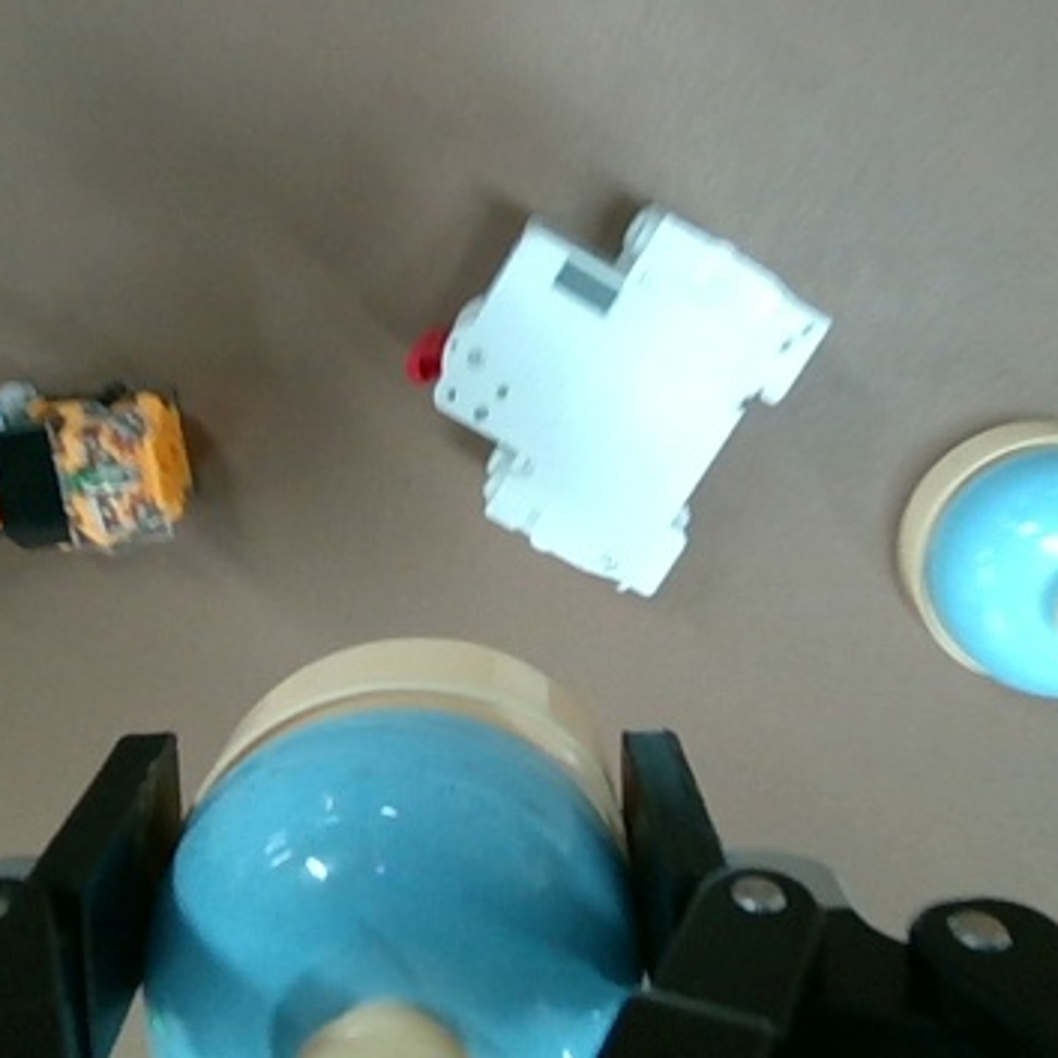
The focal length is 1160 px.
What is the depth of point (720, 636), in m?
0.30
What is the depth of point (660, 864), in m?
0.12
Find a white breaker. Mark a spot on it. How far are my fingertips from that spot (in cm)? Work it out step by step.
Where the fingertips would meet: at (398, 780), depth ≈ 16.4 cm
White breaker: at (609, 376), depth ≈ 25.0 cm
Ahead = object depth - fingertip depth = 25.0 - 16.4 = 8.6 cm
Right of the fingertips ≈ 4.0 cm
Down from the fingertips ≈ -5.6 cm
Total distance = √(ahead² + right² + down²) = √(8.6² + 4.0² + (-5.6)²) = 11.0 cm
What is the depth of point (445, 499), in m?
0.29
